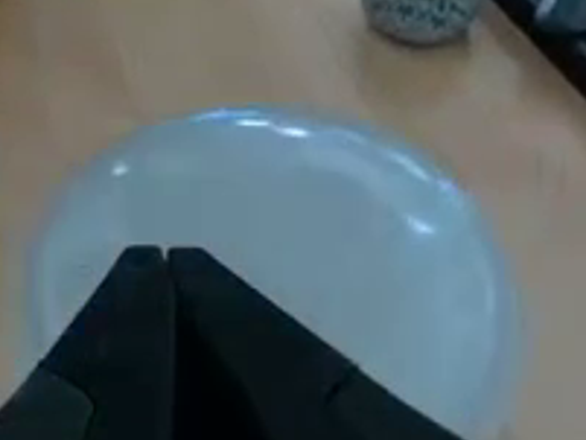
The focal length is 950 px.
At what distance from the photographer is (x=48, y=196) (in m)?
0.42

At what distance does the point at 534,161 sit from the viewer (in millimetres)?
462

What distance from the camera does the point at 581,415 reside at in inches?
14.56

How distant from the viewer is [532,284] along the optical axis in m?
0.41

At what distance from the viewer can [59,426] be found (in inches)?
2.55

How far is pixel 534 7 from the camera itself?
0.52m

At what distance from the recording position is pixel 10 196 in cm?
41.8

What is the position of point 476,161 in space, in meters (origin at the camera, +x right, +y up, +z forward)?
(0.079, 0.028, 0.459)

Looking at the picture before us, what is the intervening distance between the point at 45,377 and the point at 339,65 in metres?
0.44

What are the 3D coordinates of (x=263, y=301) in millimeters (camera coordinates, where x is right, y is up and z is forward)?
(-3, -8, 92)

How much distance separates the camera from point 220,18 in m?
0.53

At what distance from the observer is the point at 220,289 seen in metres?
0.09

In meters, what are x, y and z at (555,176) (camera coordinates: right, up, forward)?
(0.111, 0.021, 0.455)
